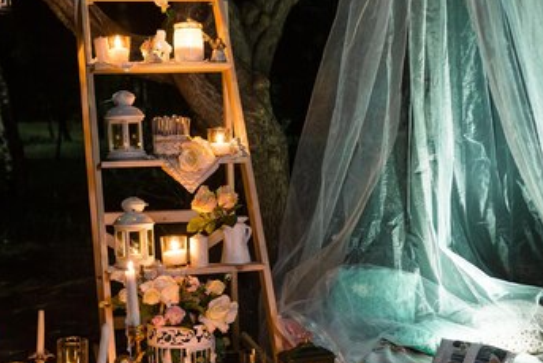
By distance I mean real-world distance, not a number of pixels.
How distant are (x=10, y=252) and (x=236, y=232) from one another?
17.6 ft

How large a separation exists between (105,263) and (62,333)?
190 cm

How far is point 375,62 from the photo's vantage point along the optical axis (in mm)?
4909

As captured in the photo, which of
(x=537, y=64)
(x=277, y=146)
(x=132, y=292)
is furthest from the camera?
(x=277, y=146)

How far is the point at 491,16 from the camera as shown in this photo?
15.8 ft

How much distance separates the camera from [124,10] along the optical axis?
407 inches

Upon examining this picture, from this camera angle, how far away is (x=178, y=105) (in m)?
10.3

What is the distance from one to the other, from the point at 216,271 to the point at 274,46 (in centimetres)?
270

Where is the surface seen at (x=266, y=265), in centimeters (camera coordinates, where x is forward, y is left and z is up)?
(466, 2, -40)

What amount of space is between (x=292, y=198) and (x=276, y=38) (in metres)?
2.06

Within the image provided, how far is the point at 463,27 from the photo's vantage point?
527cm

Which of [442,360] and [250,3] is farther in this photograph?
[250,3]

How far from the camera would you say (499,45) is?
4.81 metres

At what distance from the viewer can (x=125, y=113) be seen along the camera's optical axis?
4674 mm

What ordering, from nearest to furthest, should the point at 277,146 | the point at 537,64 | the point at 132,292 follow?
the point at 132,292 → the point at 537,64 → the point at 277,146

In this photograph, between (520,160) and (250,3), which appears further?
(250,3)

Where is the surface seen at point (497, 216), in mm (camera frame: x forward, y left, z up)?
(5499, -1282, -197)

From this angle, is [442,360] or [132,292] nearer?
[132,292]

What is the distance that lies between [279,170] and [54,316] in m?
1.85

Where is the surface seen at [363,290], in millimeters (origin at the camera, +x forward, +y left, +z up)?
(5201, -492, -584)

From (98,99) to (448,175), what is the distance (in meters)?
10.4

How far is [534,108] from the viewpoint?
15.9 ft

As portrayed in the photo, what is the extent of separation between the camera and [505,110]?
15.7 ft
